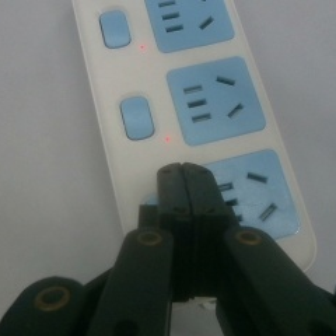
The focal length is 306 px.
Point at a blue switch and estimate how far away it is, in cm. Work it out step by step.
Position in the image: (134, 115)
Endpoints: (132, 96), (142, 138)
Span in pixels = √((142 − 132)² + (138 − 96)²) = 43 px
Actual span ≈ 1.8 cm
Depth = focal length × actual span / span in pixels = 306 × 1.8 / 43 = 12.8 cm
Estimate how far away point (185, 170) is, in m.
0.103
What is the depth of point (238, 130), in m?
0.122
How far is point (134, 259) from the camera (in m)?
0.064
